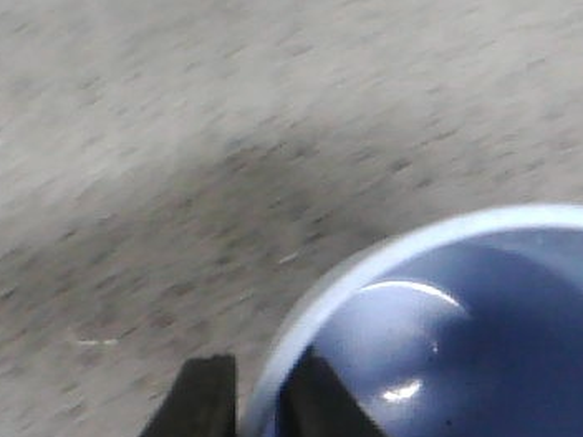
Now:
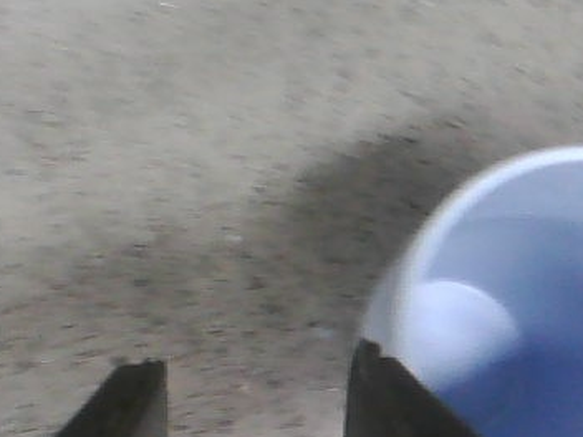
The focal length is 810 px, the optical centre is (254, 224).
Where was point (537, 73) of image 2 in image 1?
out of view
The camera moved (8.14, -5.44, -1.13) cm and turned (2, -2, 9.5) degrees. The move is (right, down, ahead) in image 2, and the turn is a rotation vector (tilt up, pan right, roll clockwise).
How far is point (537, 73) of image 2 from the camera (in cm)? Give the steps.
Same point in image 1: out of view, so can't triangulate
Estimated depth ≈ 27.2 cm
